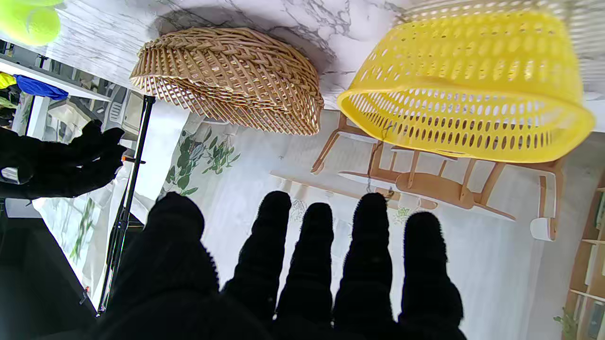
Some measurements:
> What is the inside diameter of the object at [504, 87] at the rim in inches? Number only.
6.6
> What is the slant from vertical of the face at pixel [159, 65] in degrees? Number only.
15
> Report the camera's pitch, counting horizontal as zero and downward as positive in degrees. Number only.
3
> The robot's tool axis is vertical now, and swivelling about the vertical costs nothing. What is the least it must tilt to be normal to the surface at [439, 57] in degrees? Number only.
67
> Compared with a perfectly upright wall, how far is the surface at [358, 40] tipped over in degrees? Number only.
90
